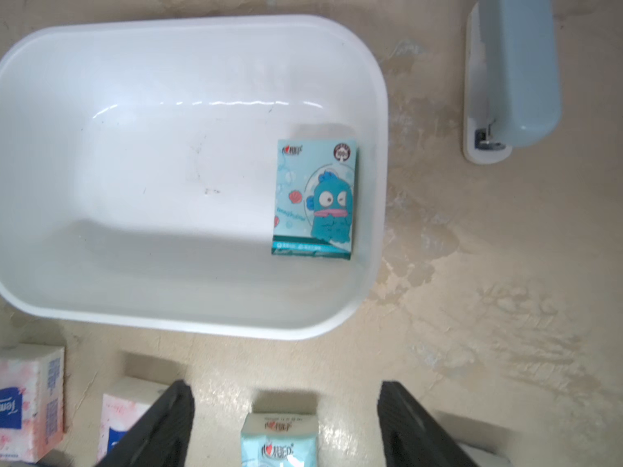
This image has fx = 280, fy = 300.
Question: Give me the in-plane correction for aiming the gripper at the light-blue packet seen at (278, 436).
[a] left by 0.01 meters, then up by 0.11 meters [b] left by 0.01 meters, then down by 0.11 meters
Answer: b

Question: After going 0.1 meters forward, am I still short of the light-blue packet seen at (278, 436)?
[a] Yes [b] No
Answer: b

